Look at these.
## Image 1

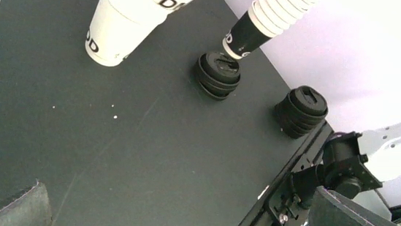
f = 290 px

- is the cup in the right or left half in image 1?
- Left
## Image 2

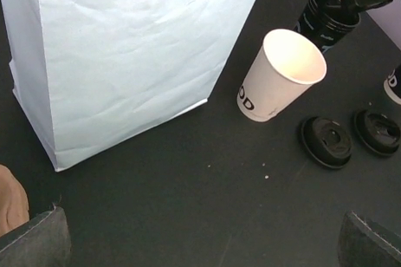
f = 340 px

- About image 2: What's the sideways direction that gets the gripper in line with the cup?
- Right
